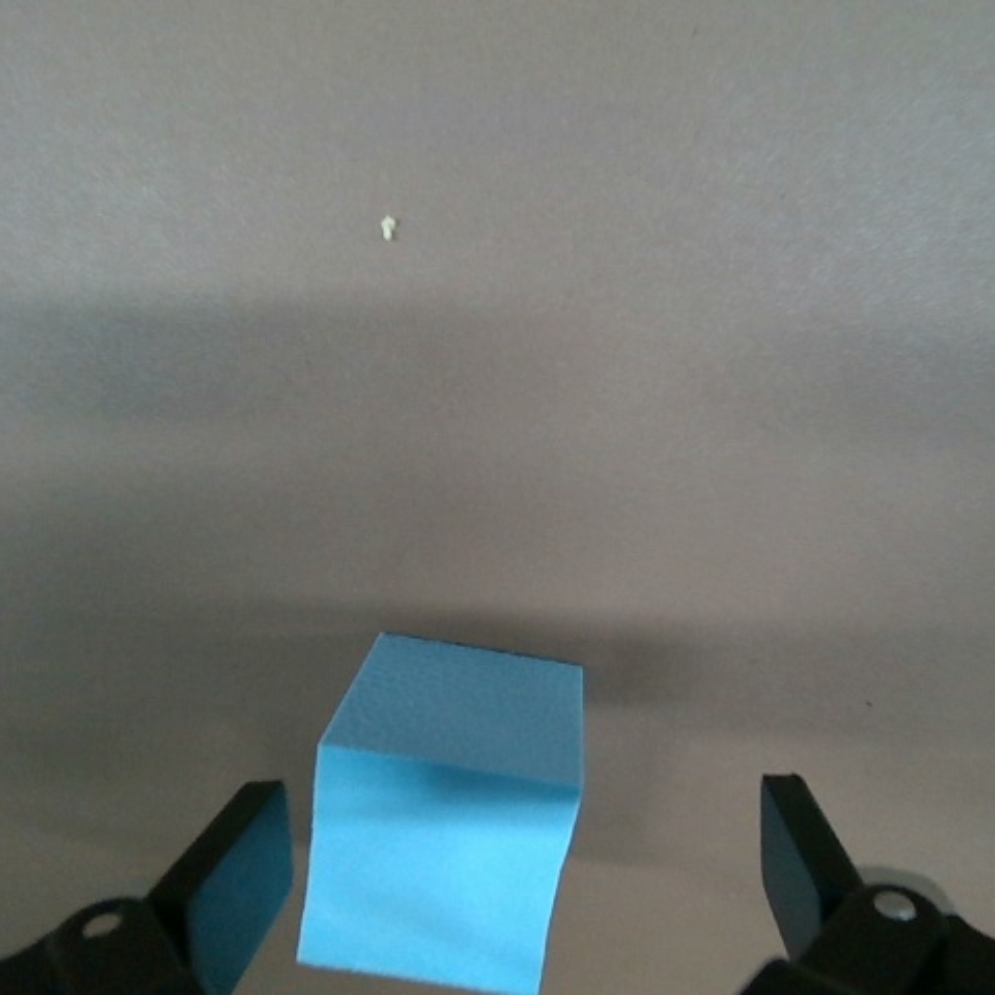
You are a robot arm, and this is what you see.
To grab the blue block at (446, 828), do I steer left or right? Left.
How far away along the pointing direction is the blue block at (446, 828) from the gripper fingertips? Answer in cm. Around 0.6 centimeters.
